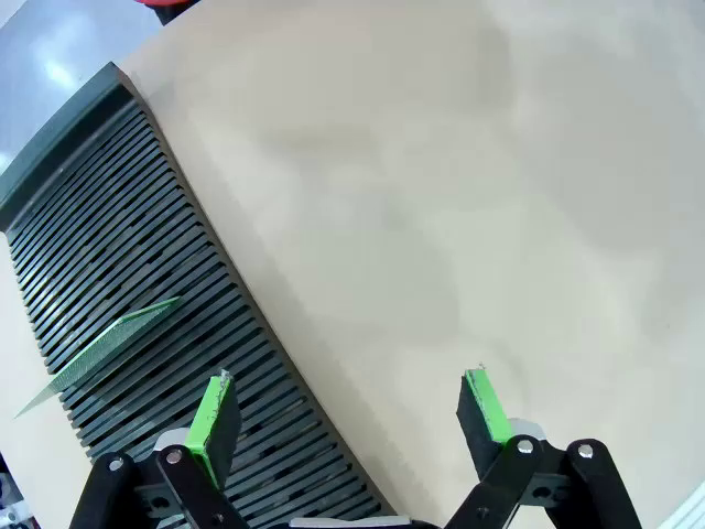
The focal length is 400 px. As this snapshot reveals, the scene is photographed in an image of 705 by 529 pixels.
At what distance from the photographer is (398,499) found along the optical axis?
22.4 cm

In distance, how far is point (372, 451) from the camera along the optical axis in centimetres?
23.0

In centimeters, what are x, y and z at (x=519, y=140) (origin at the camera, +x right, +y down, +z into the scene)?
(11.5, -8.9, 24.8)

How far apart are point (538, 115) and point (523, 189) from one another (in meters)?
0.061

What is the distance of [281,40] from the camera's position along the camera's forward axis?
0.276 m

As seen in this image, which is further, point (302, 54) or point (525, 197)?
point (302, 54)

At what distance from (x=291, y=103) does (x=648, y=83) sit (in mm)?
297

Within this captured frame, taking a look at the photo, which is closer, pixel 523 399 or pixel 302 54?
pixel 523 399

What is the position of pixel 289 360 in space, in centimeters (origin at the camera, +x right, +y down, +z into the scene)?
(-3.8, 5.5, 23.8)

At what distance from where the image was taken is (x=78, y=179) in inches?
10.05

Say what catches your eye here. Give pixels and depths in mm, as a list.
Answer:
- black ribbed plastic rack (122, 220): 246 mm

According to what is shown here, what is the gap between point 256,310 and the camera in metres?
0.240

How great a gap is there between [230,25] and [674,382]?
0.450 metres

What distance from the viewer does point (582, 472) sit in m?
0.079

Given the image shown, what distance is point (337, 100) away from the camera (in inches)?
10.39

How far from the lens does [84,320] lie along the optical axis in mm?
238

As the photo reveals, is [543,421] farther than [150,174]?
No

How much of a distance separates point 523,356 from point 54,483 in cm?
37.6
